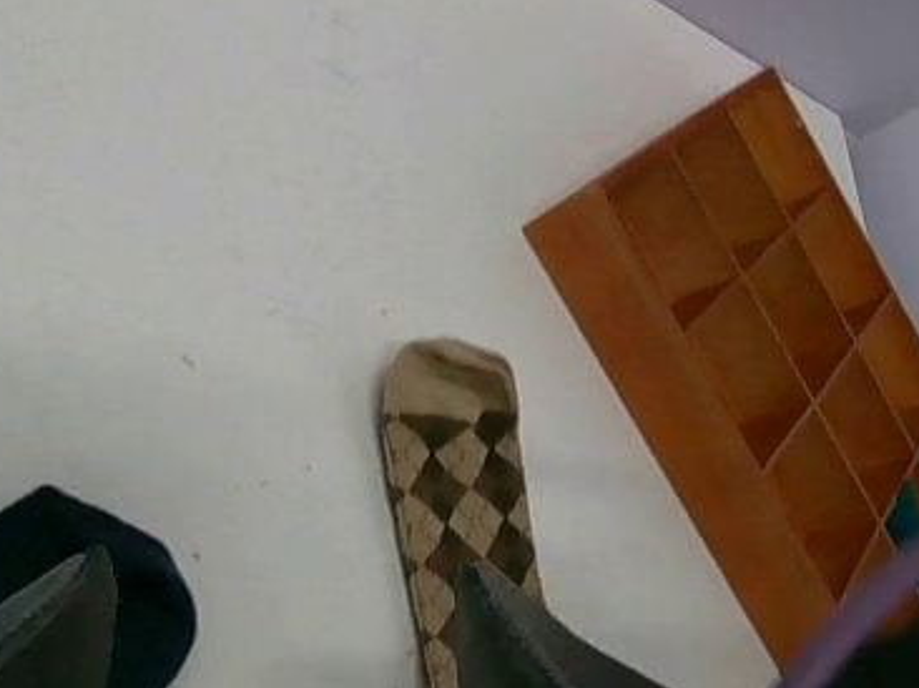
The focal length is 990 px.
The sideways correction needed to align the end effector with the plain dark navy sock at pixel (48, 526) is 8.0 cm to the left.
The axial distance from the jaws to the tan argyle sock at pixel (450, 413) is 21.1 cm.
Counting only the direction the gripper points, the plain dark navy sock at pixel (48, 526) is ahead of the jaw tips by 9.8 cm.
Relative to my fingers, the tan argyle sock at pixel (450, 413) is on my right.
